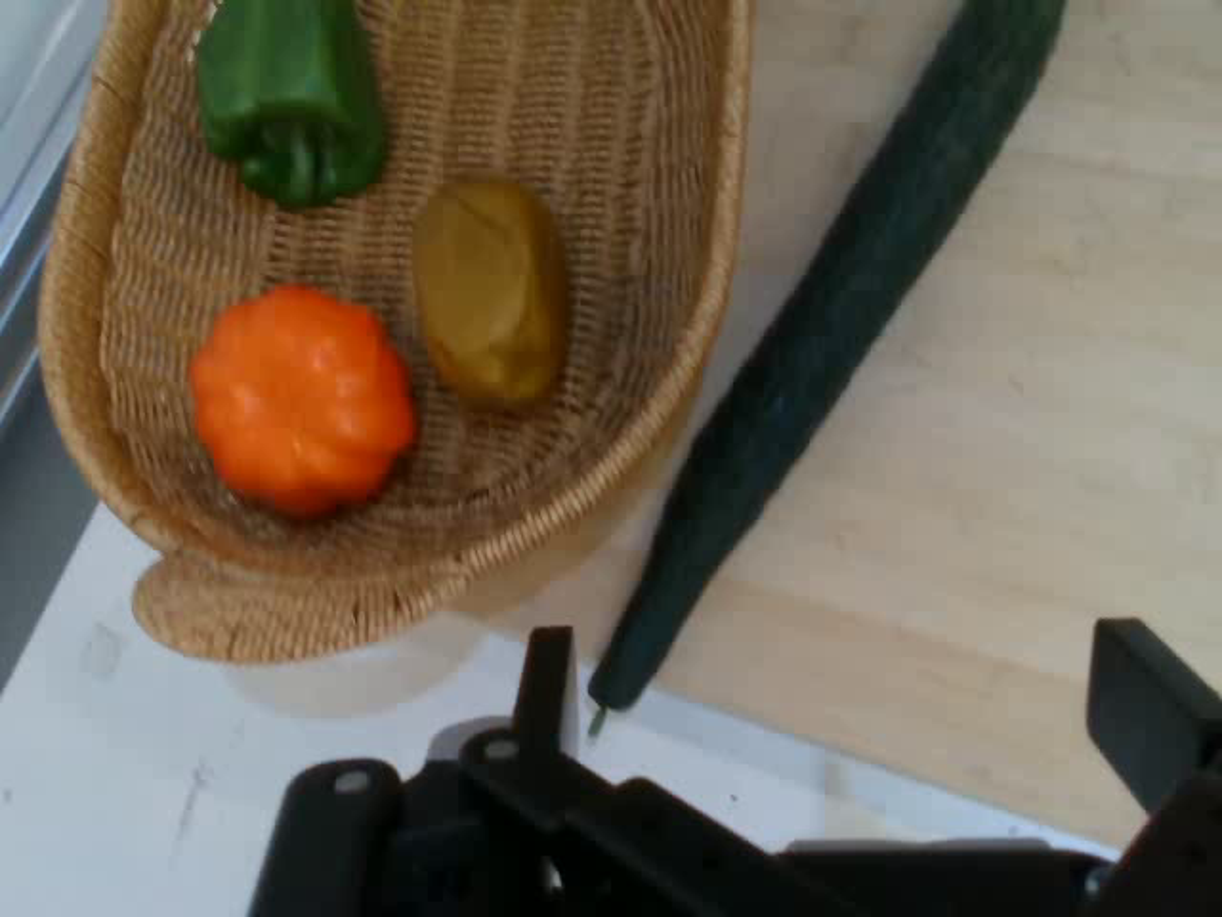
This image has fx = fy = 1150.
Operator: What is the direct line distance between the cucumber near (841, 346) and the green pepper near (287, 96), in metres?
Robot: Approx. 0.232 m
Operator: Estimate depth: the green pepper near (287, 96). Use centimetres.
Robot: Approx. 44.7 cm
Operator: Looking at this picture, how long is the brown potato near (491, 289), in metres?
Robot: Approx. 0.084 m
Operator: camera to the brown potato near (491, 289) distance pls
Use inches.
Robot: Approx. 16.1 in
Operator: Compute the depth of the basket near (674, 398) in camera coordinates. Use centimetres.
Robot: Approx. 37.0 cm
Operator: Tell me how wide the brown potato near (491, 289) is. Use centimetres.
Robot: Approx. 5.7 cm
